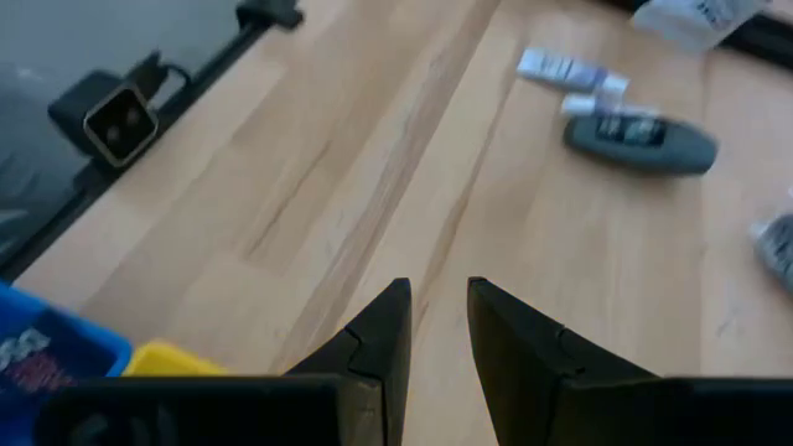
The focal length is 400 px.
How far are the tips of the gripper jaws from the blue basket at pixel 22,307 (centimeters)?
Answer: 18.9
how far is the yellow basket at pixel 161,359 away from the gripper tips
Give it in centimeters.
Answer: 14.0
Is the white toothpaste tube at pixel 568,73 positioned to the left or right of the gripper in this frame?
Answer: right
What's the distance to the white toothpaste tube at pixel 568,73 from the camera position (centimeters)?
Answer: 39.1
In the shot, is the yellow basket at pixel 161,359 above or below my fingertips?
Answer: below
